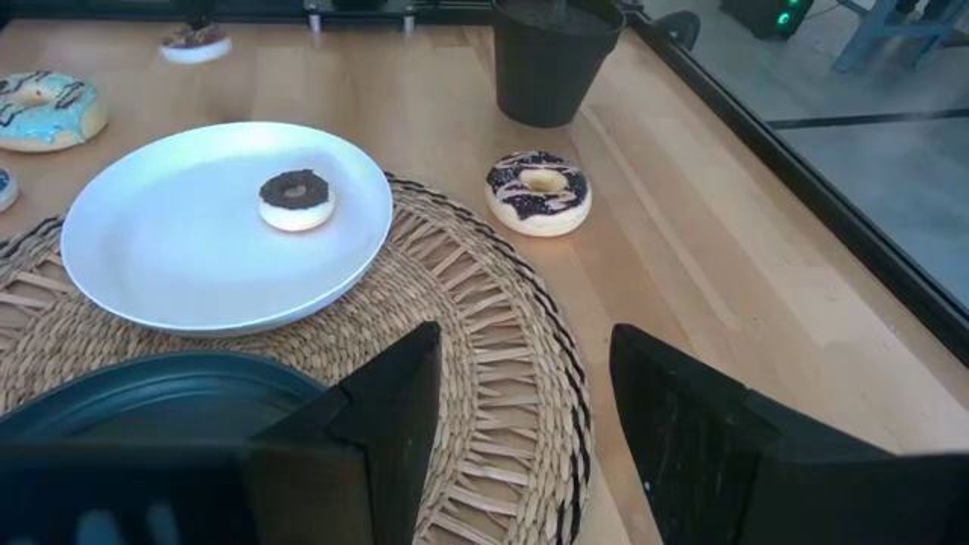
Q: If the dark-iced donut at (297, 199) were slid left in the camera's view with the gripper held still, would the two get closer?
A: no
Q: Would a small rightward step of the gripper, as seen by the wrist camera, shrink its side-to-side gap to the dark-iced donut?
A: no
